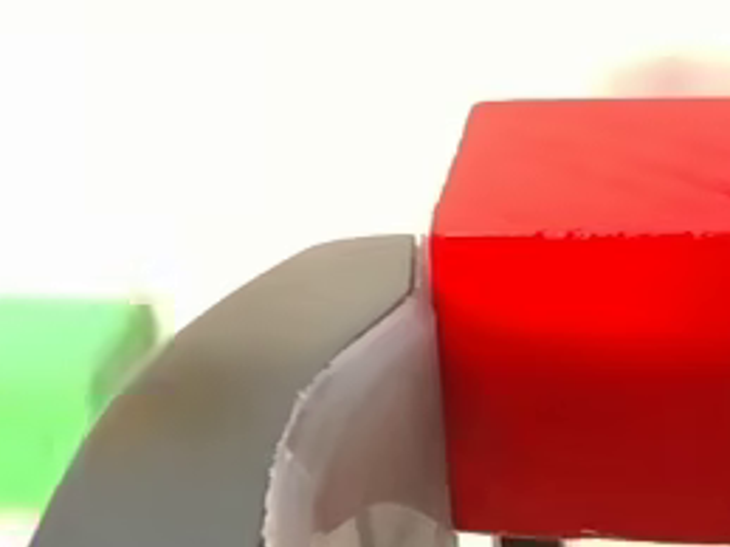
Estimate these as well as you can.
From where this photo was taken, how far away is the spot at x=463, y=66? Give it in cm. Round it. 21
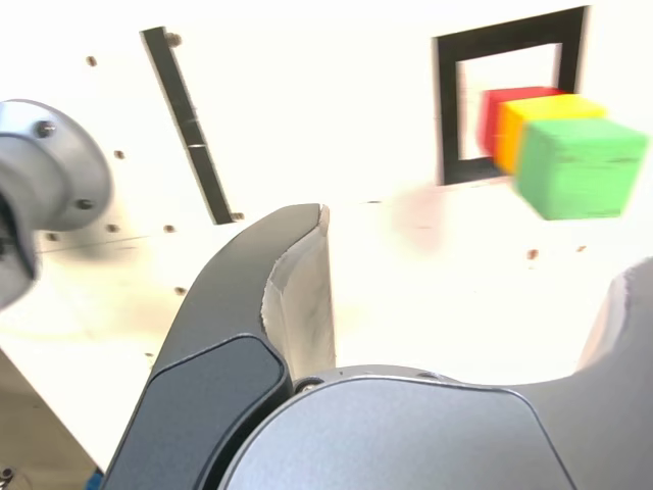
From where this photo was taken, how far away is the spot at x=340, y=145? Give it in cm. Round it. 29
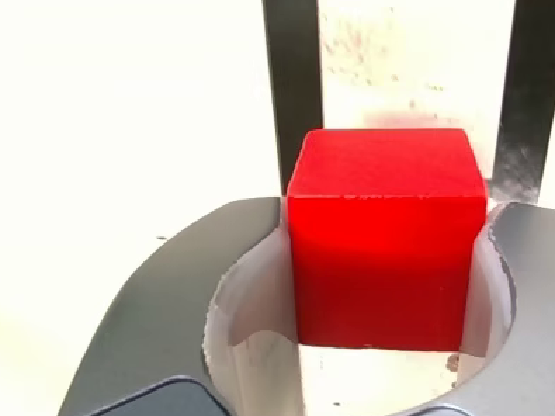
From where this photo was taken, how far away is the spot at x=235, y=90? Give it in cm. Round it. 20
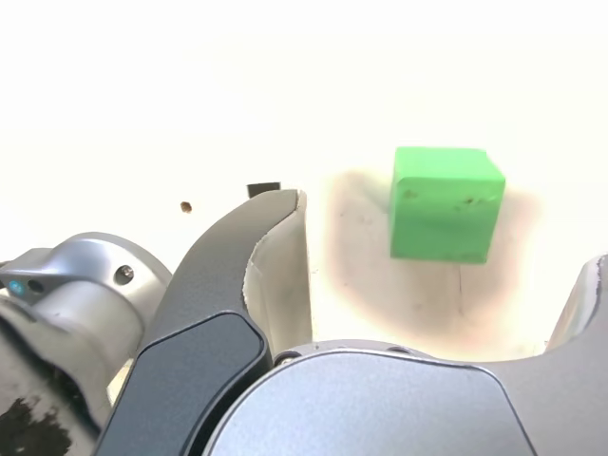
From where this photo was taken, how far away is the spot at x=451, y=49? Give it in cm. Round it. 14
